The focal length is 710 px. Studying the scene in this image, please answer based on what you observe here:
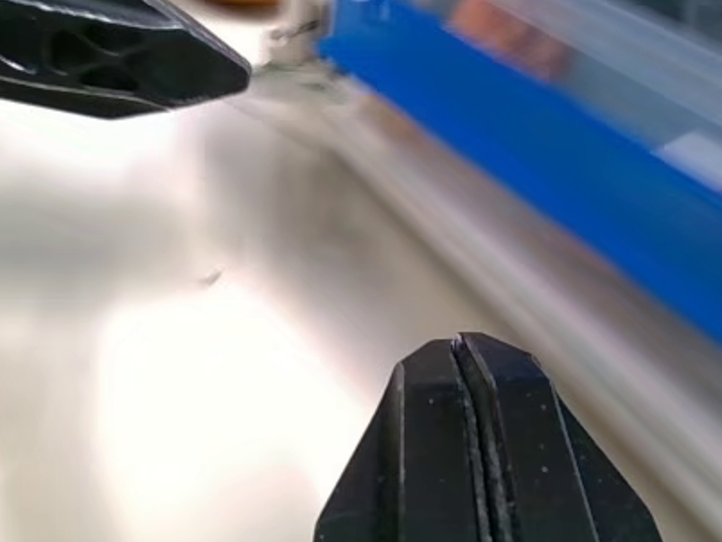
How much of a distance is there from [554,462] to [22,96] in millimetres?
140

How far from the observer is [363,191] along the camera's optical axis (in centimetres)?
24.9

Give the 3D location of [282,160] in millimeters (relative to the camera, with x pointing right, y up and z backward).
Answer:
(-27, 39, -261)

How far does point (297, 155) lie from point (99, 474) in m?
0.145

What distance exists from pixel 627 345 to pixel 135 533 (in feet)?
0.355

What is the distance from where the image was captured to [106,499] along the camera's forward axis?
0.146 m

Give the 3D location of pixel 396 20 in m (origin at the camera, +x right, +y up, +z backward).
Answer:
(0.009, 0.064, -0.186)

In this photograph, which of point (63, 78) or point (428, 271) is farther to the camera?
point (428, 271)

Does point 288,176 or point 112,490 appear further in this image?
point 288,176

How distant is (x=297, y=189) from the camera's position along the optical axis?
246 millimetres

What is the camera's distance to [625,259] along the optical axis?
0.460 ft

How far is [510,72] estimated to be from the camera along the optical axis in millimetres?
156

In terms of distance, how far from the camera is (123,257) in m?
0.208

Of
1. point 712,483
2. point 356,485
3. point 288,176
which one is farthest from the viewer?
point 288,176

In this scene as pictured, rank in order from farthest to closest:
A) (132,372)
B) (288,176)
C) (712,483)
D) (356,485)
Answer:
(288,176) → (132,372) → (712,483) → (356,485)

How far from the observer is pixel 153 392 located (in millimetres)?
170

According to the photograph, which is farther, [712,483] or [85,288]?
[85,288]

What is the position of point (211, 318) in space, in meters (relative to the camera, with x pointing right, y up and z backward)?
(-0.039, -0.013, -0.192)

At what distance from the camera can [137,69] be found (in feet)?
0.534

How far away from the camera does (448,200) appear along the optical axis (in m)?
0.197

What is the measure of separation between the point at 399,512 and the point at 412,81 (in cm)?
14.4

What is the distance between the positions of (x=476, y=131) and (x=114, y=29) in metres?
0.081
